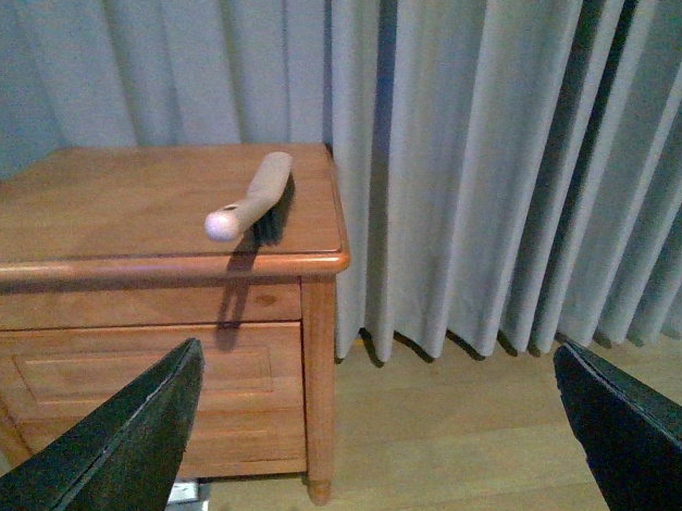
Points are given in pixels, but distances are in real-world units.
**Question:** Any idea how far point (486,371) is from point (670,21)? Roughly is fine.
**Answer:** Somewhere around 72 centimetres.

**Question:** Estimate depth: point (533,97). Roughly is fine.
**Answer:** Looks like 74 centimetres.

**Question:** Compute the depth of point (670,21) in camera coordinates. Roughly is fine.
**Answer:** 69 centimetres or so.

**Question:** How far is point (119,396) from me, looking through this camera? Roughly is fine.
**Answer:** Looks like 8 centimetres.

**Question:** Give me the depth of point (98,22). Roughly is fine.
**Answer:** It's roughly 65 centimetres from the lens.

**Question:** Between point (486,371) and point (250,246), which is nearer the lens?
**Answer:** Point (250,246) is nearer the lens.

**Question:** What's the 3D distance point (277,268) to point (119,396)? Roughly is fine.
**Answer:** About 36 centimetres apart.

